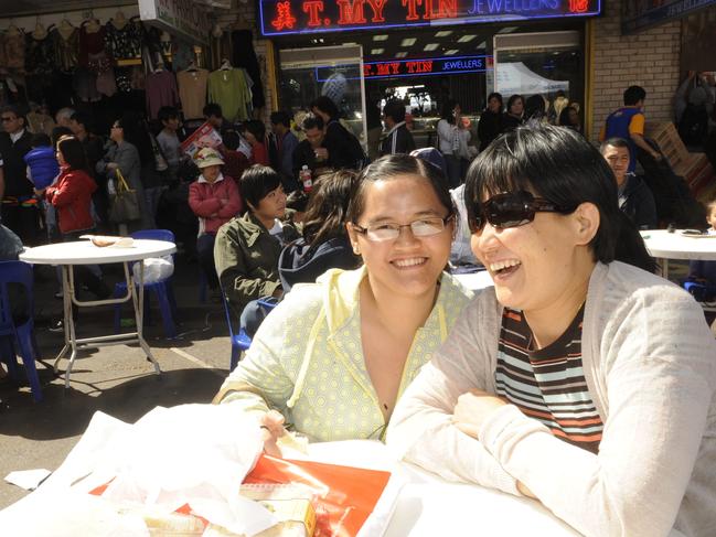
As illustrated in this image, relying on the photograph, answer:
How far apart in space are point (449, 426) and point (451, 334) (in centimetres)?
26

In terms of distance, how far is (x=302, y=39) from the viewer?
9.90 m

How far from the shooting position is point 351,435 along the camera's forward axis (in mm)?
1852

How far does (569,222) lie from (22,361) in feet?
15.8

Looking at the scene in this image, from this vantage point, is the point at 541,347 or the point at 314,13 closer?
the point at 541,347

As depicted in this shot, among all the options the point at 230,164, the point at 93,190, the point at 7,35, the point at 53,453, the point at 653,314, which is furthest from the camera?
the point at 7,35

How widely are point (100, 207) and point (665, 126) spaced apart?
26.2 feet

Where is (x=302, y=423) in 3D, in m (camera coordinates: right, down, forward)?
(-0.16, 0.45, 1.89)

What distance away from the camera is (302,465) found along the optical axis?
133 centimetres

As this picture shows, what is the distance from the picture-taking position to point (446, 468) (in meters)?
1.40

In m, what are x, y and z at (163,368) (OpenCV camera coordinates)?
(-1.54, 0.79, 5.15)

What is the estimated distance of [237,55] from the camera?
9.48m

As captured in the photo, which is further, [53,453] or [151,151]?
[151,151]

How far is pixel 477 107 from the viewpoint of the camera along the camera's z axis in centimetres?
1644

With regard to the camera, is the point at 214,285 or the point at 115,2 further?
the point at 115,2

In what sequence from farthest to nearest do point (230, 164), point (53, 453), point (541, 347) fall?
1. point (230, 164)
2. point (53, 453)
3. point (541, 347)

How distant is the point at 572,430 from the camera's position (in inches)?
54.6

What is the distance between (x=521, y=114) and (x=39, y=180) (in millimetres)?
6822

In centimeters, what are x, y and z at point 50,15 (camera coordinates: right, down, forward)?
(-470, -386, 995)

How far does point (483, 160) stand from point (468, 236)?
9.73ft

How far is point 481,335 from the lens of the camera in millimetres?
1569

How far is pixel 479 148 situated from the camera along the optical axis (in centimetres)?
1102

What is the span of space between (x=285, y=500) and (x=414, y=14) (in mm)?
8936
